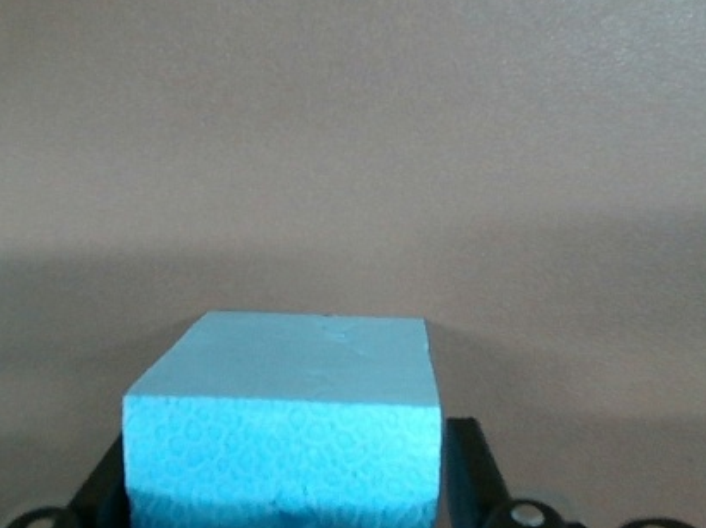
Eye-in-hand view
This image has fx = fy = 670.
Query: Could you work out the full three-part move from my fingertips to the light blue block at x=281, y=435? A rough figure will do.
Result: Left 0.00 meters, up 0.02 meters and back 0.04 meters
